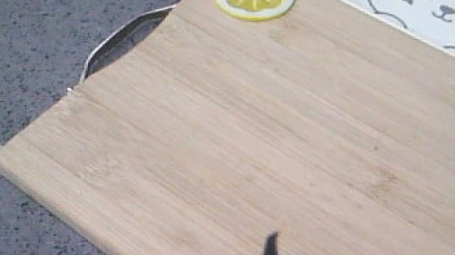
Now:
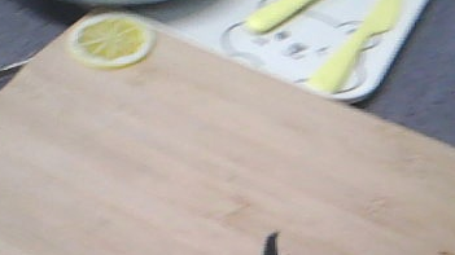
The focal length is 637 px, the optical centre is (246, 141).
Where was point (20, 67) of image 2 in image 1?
[166, 12]
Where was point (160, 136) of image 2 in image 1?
[304, 96]
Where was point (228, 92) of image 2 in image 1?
[375, 55]
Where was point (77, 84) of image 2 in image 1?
[222, 35]
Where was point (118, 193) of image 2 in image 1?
[263, 151]
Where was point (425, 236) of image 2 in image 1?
out of view
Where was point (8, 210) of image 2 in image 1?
[158, 157]
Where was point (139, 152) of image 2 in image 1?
[283, 110]
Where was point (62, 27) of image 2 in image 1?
out of view
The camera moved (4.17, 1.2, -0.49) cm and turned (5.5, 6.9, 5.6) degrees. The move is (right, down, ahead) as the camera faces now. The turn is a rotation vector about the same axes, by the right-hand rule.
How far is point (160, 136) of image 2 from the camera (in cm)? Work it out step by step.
Same point in image 1: (304, 96)
Lens distortion: small
Corrected for the turn = (304, 96) rotated by (-5.5, -6.9, -5.6) degrees = (225, 156)
Shift in x = 225 - 160 = 65 px
Pixels from centre = 225 - 246 = -21 px
Depth = (focal length * move right - pixels from centre * move ahead) / shift = (637 * 4.17 - (-21) * (-0.49)) / 65 = (2656.29 - 10.29) / 65 = 2646 / 65 = 40.7 cm
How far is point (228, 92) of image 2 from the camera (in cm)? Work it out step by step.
Same point in image 1: (375, 55)
Lens distortion: small
Corrected for the turn = (375, 55) rotated by (-5.5, -6.9, -5.6) degrees = (290, 109)
Shift in x = 290 - 228 = 62 px
Pixels from centre = 290 - 246 = 44 px
Depth = (focal length * move right - pixels from centre * move ahead) / shift = (637 * 4.17 - 44 * (-0.49)) / 62 = (2656.29 - (-21.56)) / 62 = 2677.85 / 62 = 43.2 cm
